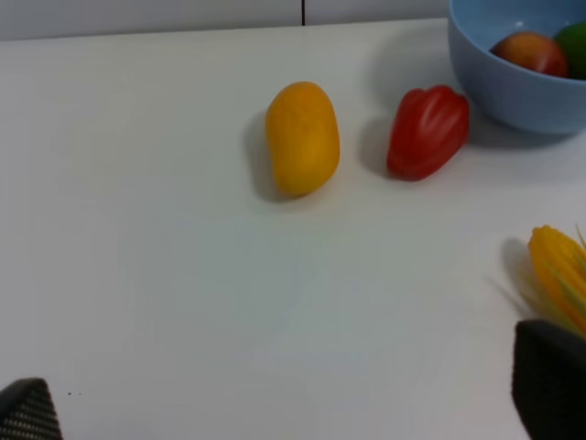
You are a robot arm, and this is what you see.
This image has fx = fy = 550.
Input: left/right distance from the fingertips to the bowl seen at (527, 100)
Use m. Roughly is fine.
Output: 0.17m to the right
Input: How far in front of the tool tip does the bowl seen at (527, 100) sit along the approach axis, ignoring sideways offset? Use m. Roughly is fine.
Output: ~0.31m
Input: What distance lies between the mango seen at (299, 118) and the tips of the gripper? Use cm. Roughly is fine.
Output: ~30cm
